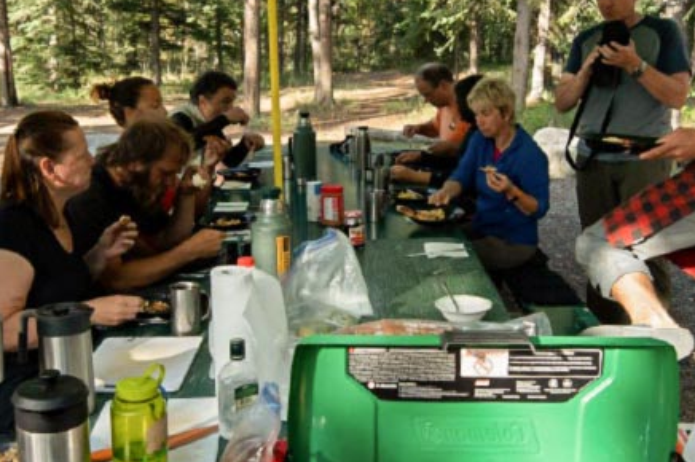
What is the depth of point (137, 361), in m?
2.887
